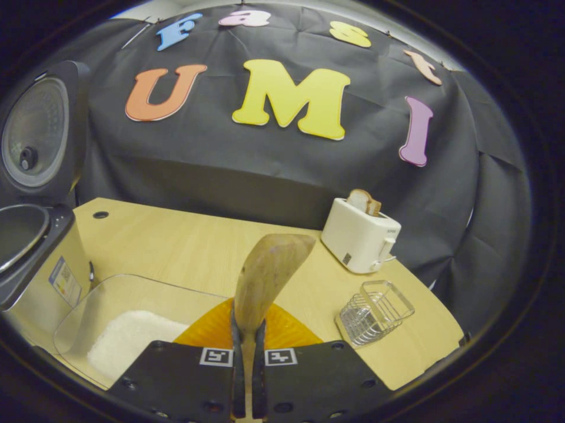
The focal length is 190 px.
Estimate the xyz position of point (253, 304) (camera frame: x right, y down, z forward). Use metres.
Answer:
(-0.013, 0.055, 0.091)

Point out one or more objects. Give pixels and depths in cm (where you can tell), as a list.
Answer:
- pale wooden table [176,247]: 38.1 cm
- clear rice container [105,306]
- wooden spoon [266,273]: 9.1 cm
- wire chopstick holder [376,311]
- toaster [361,235]: 44.2 cm

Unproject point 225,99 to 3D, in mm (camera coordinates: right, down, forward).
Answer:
(-160, -428, 524)

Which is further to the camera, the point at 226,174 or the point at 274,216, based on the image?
the point at 274,216

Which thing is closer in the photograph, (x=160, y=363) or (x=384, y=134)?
(x=160, y=363)

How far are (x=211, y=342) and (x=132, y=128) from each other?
2.616ft

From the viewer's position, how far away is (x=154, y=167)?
0.562m

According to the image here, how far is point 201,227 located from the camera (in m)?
0.517

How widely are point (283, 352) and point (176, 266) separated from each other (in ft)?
1.075

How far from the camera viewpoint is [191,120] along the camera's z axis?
53.0cm

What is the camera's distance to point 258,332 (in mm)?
88

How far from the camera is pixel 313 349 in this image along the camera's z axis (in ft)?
0.215

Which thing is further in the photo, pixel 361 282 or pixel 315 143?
pixel 315 143

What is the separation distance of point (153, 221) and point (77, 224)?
0.858ft

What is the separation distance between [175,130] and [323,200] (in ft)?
1.851

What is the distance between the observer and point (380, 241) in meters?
0.420

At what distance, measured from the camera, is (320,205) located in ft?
2.126

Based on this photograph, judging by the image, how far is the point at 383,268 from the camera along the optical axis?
1.661 feet
